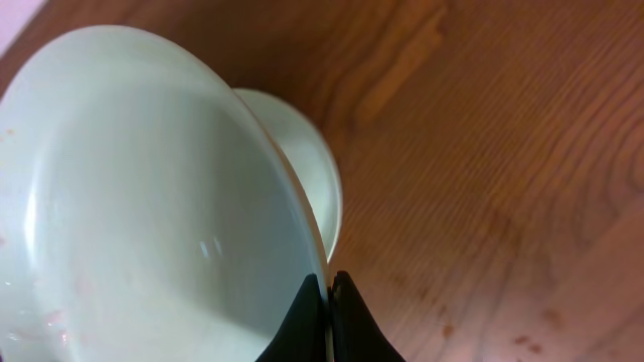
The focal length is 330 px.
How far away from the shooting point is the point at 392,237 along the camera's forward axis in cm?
25.1

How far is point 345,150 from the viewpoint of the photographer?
0.868 feet

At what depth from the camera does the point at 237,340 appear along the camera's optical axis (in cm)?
12.2

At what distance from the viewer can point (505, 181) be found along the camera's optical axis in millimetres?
240

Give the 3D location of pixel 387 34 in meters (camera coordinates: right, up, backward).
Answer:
(0.057, 0.119, -0.268)

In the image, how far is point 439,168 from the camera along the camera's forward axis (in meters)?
0.250

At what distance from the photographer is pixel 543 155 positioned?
0.237m

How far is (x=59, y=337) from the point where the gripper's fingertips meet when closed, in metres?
0.140

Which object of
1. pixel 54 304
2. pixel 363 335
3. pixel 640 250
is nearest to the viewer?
pixel 363 335

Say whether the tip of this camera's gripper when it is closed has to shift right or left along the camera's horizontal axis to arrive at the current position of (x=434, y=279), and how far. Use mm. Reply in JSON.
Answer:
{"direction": "right", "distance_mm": 86}

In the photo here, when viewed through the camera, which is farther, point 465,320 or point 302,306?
point 465,320

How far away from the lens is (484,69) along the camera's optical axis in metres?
0.251

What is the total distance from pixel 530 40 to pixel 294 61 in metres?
0.186

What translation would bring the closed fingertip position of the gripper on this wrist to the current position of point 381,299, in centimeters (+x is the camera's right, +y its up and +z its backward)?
(4.8, -5.6, -15.3)

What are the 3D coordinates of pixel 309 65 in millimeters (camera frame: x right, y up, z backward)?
(-8, 97, -278)

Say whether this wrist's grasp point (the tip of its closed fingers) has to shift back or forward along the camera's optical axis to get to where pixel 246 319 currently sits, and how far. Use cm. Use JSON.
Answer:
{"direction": "forward", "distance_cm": 2.3}

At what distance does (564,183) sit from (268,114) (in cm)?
22.8

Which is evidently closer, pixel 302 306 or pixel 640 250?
pixel 302 306

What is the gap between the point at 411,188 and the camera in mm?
252

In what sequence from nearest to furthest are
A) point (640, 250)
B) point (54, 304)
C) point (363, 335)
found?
1. point (363, 335)
2. point (54, 304)
3. point (640, 250)

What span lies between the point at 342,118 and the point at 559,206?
172 millimetres

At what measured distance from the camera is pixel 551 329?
8.86 inches

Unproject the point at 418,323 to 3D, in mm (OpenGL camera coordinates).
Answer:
(74, -107, -242)

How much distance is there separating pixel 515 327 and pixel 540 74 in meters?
0.186

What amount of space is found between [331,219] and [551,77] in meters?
0.196

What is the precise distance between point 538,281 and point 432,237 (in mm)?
78

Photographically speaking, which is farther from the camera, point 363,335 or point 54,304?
point 54,304
